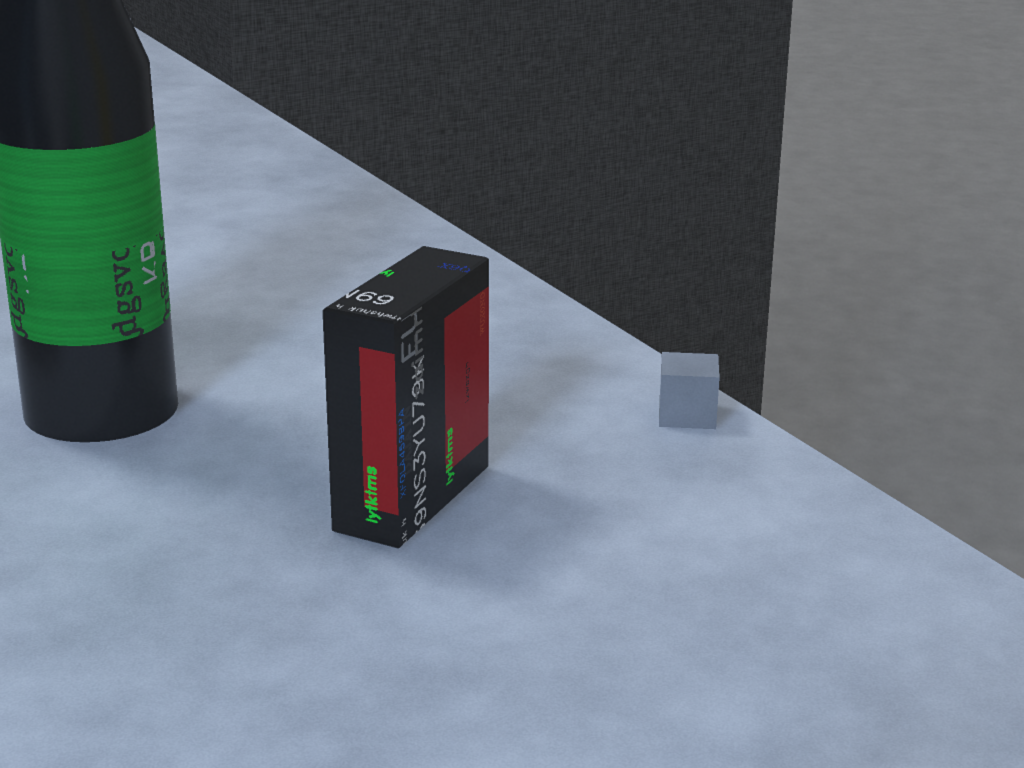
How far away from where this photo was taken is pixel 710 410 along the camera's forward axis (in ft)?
2.125

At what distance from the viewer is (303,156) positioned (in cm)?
97.5

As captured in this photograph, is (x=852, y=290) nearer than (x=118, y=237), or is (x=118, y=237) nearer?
(x=118, y=237)

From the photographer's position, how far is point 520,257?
1.640m

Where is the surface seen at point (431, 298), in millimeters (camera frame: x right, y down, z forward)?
(-26, -28, 551)

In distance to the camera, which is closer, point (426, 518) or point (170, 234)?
point (426, 518)

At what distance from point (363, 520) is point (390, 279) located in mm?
82

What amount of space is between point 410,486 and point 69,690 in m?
0.132

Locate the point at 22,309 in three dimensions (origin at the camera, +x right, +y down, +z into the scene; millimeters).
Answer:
(-182, -28, 621)

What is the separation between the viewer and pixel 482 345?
594 mm

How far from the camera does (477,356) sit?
1.943 feet

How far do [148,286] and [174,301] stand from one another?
0.142 metres

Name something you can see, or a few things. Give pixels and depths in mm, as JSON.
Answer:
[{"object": "box", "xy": [407, 393], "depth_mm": 548}]

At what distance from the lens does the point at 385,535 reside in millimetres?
565

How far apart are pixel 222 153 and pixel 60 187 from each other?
390mm

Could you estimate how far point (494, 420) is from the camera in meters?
0.657

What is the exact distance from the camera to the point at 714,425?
0.650m

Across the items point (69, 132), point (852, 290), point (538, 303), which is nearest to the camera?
point (69, 132)
